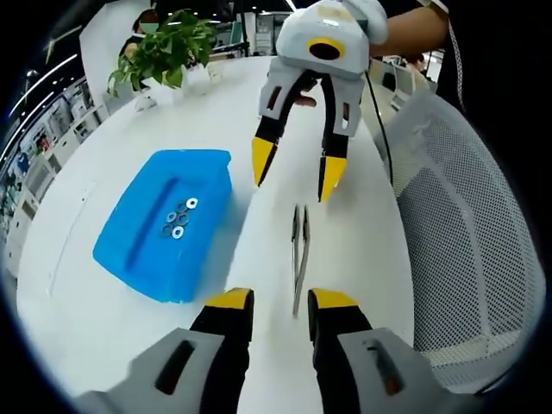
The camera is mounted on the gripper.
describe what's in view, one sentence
A white table with a blue tray of metal washers, a pair of tweezers and a potted plant on it, with a second yellow-tipped gripper held by a person across from the camera's own gripper.
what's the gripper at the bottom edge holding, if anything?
nothing, jaws are open
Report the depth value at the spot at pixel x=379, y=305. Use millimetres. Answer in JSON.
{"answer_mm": 143}
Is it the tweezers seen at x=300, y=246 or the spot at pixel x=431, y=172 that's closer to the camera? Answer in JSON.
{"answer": "tweezers seen at x=300, y=246"}
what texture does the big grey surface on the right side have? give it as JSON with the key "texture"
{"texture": "mesh with small holes"}
